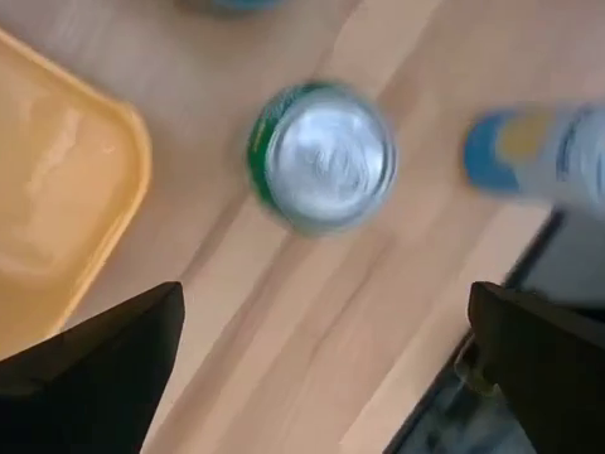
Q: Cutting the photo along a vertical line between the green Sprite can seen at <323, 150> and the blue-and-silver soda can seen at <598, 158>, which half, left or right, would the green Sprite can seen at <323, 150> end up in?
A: left
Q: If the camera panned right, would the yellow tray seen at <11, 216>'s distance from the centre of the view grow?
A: yes
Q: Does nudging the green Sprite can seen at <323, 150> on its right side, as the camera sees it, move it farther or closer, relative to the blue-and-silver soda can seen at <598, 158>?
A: farther
